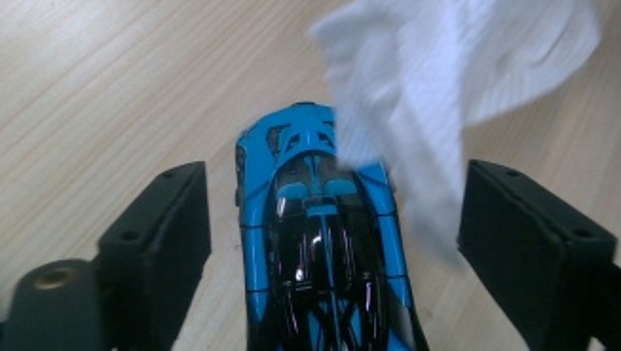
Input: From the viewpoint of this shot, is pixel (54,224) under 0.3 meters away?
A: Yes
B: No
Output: A
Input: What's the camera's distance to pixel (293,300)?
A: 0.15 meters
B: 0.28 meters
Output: A
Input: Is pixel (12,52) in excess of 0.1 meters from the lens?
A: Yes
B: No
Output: A
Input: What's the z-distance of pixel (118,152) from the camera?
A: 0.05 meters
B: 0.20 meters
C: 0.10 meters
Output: B
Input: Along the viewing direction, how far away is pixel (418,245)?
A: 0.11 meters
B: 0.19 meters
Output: B
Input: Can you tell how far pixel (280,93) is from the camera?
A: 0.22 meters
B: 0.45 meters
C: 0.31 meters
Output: A
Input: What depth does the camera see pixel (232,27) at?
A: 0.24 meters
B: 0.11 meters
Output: A
